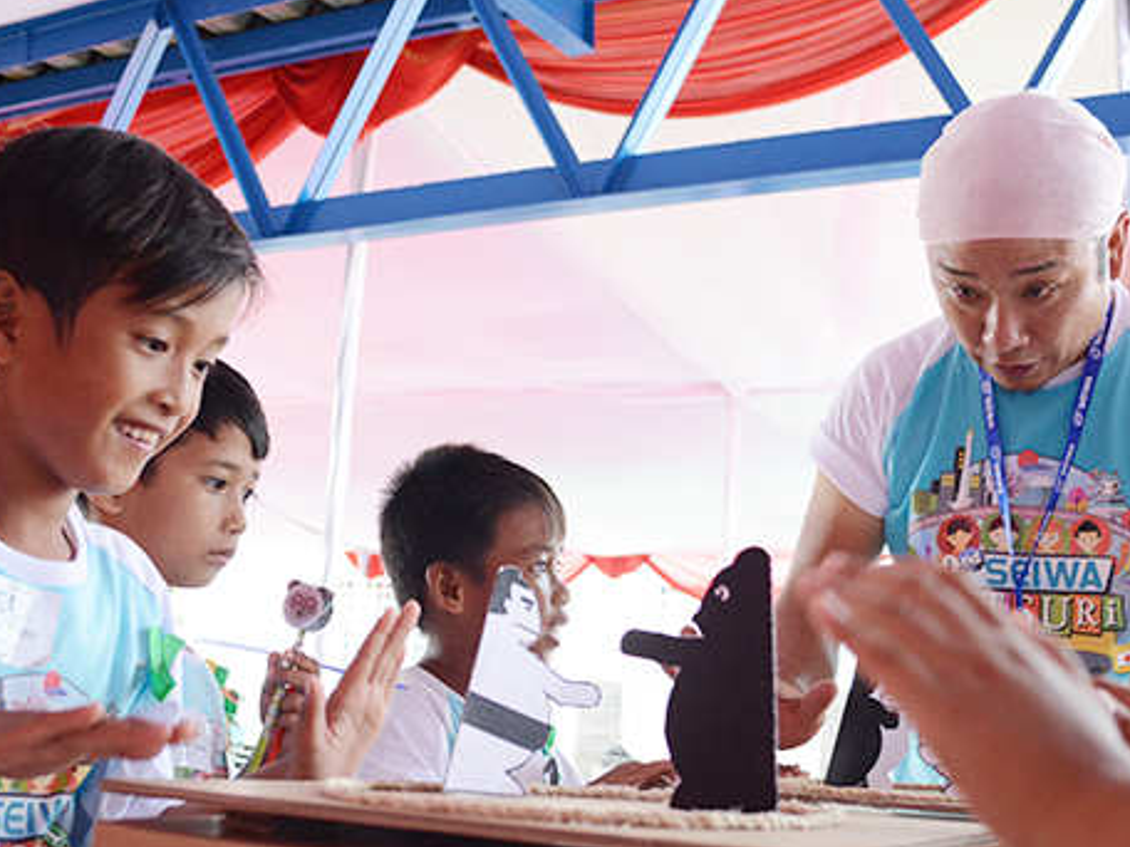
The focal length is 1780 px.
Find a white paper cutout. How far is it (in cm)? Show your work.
Position in the image: (509, 697)
Edge pixels: (489, 793), (519, 573)
Span in the image = √((519 − 489)² + (793 − 573)²) = 222 px
True span ≈ 12.7 cm
Depth = focal length × true span ÷ span in the image = 1780 × 12.7 ÷ 222 = 101.8 cm
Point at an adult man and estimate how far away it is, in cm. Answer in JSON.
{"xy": [1074, 434], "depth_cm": 146.6}
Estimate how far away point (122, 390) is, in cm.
121.9
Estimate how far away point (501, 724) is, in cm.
101.4
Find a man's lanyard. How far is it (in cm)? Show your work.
Position in the image: (1061, 466)
Edge pixels: (1014, 605), (1113, 295)
Span in the image = √((1113 − 1014)² + (605 − 295)²) = 325 px
True span ≈ 27.1 cm
Depth = focal length × true span ÷ span in the image = 1780 × 27.1 ÷ 325 = 148.4 cm
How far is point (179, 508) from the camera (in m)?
1.866
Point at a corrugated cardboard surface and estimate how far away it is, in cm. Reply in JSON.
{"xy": [640, 840], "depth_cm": 81.3}
